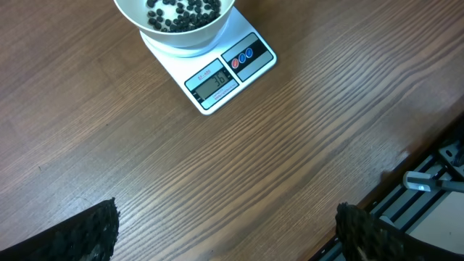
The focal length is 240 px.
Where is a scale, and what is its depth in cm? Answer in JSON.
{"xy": [213, 69], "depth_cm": 36.3}
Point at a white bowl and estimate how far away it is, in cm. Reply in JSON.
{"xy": [189, 36], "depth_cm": 29.3}
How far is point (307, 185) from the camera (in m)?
0.360
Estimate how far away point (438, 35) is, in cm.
40.9
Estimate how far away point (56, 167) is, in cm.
35.3
